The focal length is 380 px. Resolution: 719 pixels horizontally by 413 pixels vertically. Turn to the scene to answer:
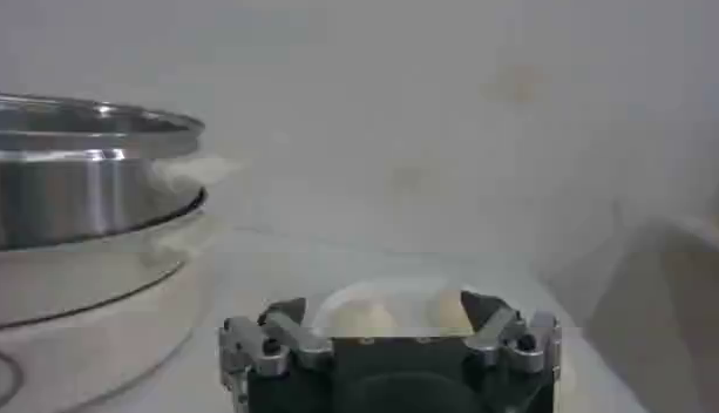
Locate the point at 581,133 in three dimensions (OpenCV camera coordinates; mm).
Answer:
(371, -122, 629)

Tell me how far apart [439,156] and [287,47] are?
1.023ft

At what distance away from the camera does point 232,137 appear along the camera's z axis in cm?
68.2

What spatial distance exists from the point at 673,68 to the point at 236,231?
0.789 meters

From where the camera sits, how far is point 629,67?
597mm

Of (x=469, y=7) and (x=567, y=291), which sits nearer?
(x=469, y=7)

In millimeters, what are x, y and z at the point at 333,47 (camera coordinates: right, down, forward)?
(-42, -260, 629)

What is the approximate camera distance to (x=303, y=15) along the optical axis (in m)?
0.620

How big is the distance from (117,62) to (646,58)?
877 millimetres

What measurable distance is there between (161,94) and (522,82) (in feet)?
2.020

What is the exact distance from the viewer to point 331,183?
68.9 centimetres

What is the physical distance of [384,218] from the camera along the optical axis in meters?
0.699

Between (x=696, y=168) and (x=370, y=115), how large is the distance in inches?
21.98

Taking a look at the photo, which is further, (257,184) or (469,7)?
(257,184)

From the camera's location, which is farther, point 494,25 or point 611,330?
point 611,330

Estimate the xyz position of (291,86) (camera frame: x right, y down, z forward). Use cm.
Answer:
(-11.5, -20.3, 65.1)

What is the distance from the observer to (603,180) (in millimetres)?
645

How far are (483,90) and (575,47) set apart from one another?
6.07 inches

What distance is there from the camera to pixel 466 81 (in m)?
0.625

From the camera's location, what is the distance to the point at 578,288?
0.699m

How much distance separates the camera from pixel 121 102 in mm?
680
